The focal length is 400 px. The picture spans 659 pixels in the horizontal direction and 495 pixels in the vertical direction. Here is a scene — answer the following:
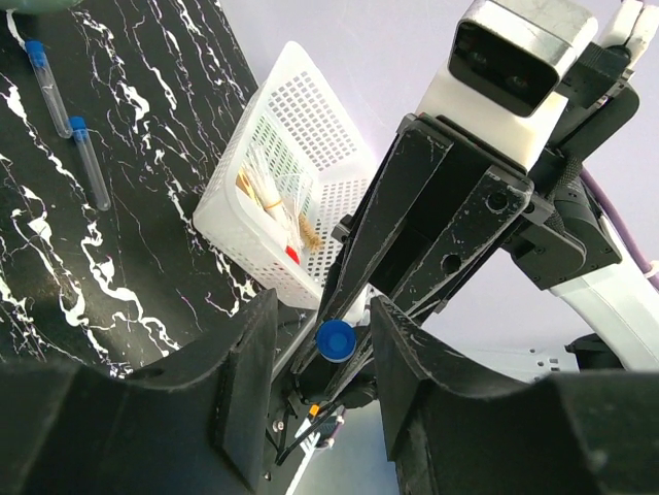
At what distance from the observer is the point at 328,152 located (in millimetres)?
705

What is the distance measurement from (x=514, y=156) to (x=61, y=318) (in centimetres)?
34.7

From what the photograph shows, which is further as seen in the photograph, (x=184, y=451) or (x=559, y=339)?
(x=559, y=339)

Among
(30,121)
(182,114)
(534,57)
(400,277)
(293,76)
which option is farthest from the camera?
(293,76)

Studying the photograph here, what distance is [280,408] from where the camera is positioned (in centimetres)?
49.3

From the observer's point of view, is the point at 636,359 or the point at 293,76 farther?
the point at 293,76

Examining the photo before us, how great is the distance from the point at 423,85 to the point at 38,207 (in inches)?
21.65

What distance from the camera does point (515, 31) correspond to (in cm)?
13.7

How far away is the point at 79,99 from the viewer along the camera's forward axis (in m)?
0.385

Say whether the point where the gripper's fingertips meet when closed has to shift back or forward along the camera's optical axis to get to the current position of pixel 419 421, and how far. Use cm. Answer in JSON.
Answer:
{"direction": "back", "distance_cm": 7.1}

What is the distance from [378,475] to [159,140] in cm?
60.0

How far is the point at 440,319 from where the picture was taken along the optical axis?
0.787 meters

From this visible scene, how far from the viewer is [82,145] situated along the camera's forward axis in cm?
36.7

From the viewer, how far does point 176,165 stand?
468mm

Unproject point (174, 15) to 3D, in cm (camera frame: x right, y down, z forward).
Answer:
(-20.9, -31.4, 53.0)

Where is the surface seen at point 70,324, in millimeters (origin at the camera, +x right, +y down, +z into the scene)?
(-214, 60, 327)

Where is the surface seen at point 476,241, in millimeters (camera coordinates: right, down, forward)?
(63, -4, 174)

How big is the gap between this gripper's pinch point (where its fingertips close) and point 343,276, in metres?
0.035

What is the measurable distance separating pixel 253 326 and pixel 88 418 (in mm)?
69

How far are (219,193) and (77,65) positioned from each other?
0.191 metres

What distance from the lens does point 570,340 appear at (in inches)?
27.95

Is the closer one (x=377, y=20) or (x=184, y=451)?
(x=184, y=451)

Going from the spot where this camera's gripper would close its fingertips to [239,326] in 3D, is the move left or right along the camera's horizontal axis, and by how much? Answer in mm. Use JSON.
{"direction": "left", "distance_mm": 23}

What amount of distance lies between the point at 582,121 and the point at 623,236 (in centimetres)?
14.3

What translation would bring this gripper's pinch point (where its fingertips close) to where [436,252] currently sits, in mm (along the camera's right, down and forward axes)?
(48, -19, 29)

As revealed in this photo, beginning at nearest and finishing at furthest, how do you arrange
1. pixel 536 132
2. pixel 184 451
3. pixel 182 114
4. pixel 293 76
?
pixel 184 451 → pixel 536 132 → pixel 182 114 → pixel 293 76

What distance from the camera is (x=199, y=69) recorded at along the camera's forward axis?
1.787 ft
